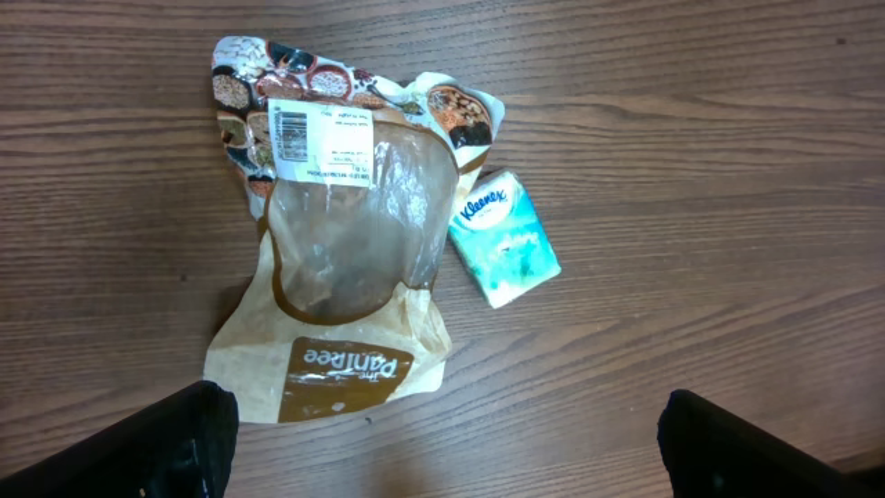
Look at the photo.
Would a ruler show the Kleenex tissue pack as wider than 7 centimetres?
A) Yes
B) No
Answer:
B
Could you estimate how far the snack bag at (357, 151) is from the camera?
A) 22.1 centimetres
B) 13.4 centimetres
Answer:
A
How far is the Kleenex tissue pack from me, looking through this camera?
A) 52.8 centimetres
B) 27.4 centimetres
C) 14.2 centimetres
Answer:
B
